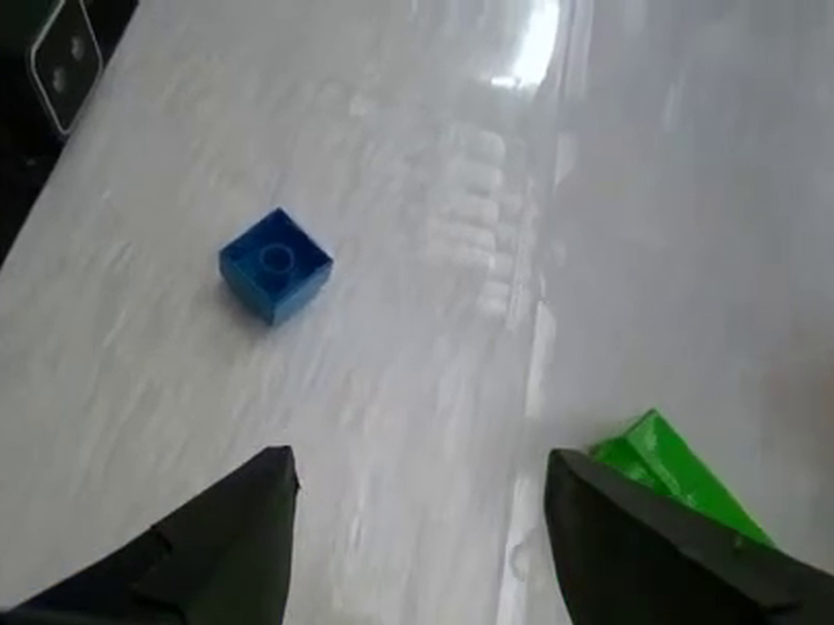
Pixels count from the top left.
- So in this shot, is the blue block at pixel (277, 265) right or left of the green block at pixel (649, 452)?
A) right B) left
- B
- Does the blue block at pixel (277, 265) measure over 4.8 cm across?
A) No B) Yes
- A
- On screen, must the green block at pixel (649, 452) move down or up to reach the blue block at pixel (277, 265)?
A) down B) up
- B
